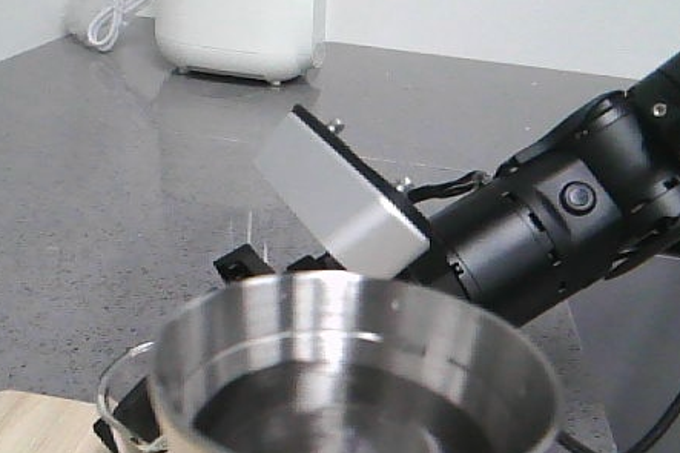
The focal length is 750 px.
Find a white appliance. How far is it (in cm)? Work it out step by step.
Location: (240, 8)
Edge pixels: (157, 11), (324, 16)
Span in pixels = √((324 − 157)² + (16 − 11)²) = 167 px
Real span ≈ 20.4 cm
Distance = focal length × real span ÷ span in pixels = 750 × 20.4 ÷ 167 = 91.6 cm
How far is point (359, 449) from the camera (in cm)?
10.0
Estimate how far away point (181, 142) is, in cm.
72.6
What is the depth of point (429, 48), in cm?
123.5
